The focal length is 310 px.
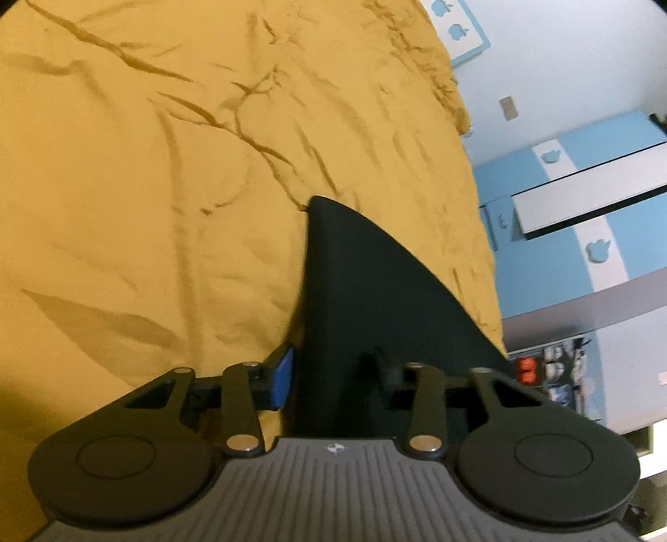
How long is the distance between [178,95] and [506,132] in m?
2.270

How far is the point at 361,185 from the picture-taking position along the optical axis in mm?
257

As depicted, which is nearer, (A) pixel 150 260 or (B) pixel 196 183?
(A) pixel 150 260

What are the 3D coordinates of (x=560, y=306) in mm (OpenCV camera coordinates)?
(1135, 149, 1253)

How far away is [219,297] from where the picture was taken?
0.127 metres

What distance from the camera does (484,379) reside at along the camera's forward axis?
0.284 feet

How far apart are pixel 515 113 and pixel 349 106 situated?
2025mm

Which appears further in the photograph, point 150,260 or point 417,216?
point 417,216

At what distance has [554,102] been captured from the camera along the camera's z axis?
4.747ft

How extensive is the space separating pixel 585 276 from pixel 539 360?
0.534m

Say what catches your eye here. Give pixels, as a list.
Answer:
- pants (354,300)

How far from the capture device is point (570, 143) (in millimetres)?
1521

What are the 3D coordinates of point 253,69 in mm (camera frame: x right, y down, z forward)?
(-60, -155, 189)

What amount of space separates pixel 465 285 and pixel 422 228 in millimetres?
139

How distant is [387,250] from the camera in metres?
0.213

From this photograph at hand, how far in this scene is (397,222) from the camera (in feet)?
0.958

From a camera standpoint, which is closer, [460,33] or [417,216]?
[417,216]

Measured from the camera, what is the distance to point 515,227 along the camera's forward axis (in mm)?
1588
